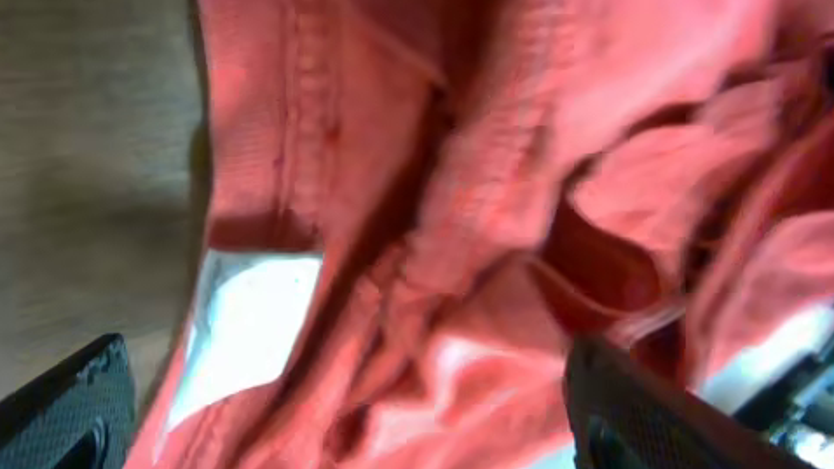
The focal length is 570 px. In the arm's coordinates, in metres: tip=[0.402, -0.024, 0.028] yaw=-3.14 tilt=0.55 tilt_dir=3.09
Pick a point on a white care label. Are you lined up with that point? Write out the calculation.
White care label: pixel (255, 285)
Where the gripper would land: (287, 283)
Offset right in the image ~ -0.007 m
Offset up in the image ~ 0.002 m
Image right, in the arm's axes = (cos(yaw), sin(yaw)) = (cos(-3.14), sin(-3.14)) = (-1.000, -0.002)
Image up, in the arm's axes = (-sin(yaw), cos(yaw)) = (0.002, -1.000)
Move = offset right * image right + offset up * image up = -0.007 * (-1.000, -0.002) + 0.002 * (0.002, -1.000) = (0.007, -0.002) m
Target = tip + move = (0.402, -0.024) + (0.007, -0.002) = (0.409, -0.026) m
Length of the move = sqrt(0.007**2 + (-0.002)**2) = 0.007 m
Lined up (within 0.02 m)? 0.007 < 0.02, so yes
